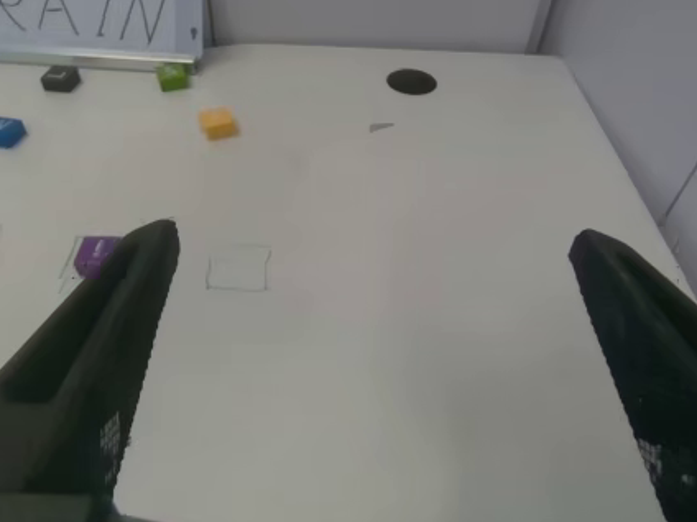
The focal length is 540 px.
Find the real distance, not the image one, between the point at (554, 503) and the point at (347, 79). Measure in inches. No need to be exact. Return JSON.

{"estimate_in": 19}

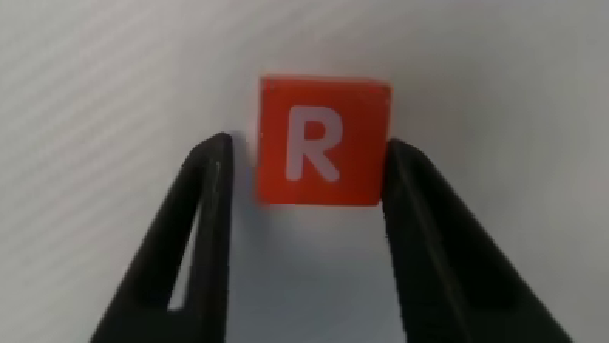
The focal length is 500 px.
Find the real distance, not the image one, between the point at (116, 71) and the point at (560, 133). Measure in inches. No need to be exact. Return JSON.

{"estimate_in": 5}

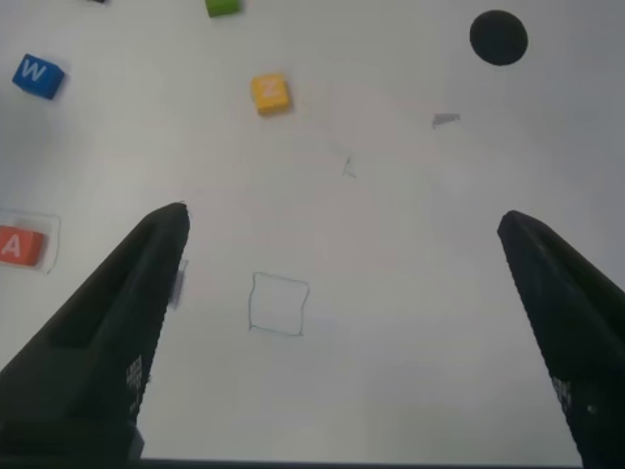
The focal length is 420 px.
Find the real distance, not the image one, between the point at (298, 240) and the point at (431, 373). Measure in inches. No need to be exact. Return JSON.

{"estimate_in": 7}

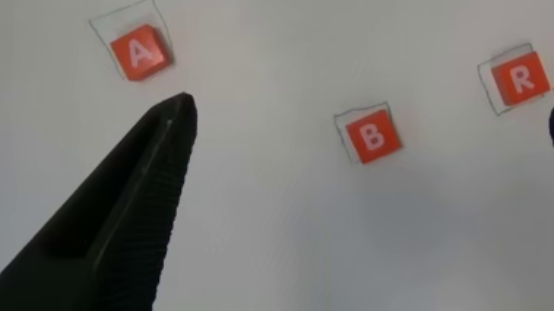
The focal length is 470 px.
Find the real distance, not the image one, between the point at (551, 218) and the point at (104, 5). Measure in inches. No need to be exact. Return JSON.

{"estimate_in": 14}

